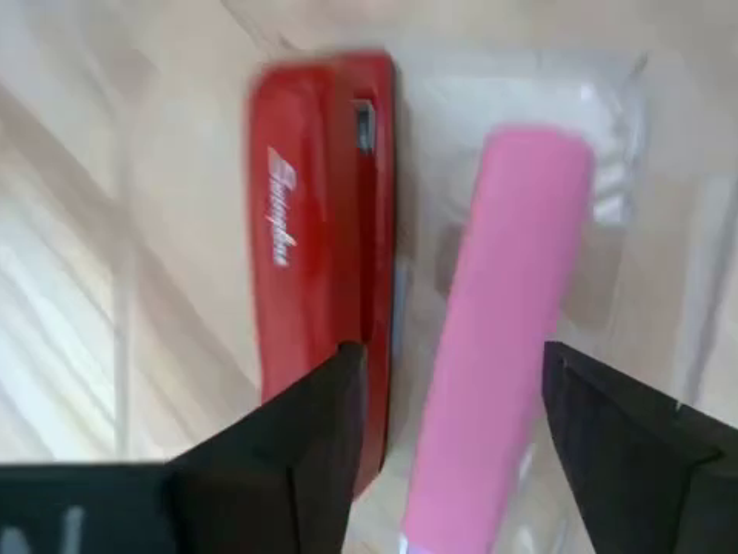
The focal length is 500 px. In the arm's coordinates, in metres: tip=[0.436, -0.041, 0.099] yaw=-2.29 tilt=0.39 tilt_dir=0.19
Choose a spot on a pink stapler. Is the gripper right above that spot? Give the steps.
Pink stapler: at (501, 322)
Going straight down, the gripper lands at: (484, 339)
Offset right in the picture ≈ 0.005 m
Offset up in the picture ≈ 0.005 m
Picture right, in the arm's axes = (cos(yaw), sin(yaw)) = (cos(-2.29), sin(-2.29)) = (-0.659, -0.752)
Picture up, in the arm's axes = (-sin(yaw), cos(yaw)) = (0.752, -0.659)
Move = offset right × picture right + offset up × picture up = 0.005 × (-0.659, -0.752) + 0.005 × (0.752, -0.659) = (0.000, -0.007) m
New position = tip + move = (0.436, -0.041) + (0.000, -0.007) = (0.436, -0.048) m
Distance to move = √(0.000² + (-0.007)²) = 0.007 m
Lined up (within 0.02 m)? 0.007 < 0.02, so yes
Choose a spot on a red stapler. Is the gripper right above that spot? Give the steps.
Red stapler: at (320, 263)
Going straight down, the gripper lands at: (484, 339)
Offset right in the picture ≈ -0.057 m
Offset up in the picture ≈ 0.019 m
Picture right, in the arm's axes = (cos(yaw), sin(yaw)) = (cos(-2.29), sin(-2.29)) = (-0.659, -0.752)
Picture up, in the arm's axes = (-sin(yaw), cos(yaw)) = (0.752, -0.659)
Move = offset right × picture right + offset up × picture up = -0.057 × (-0.659, -0.752) + 0.019 × (0.752, -0.659) = (0.052, 0.030) m
New position = tip + move = (0.436, -0.041) + (0.052, 0.030) = (0.488, -0.011) m
Distance to move = √(0.052² + 0.030²) = 0.060 m
Lined up (within 0.02 m)? 0.060 ≥ 0.02, so no
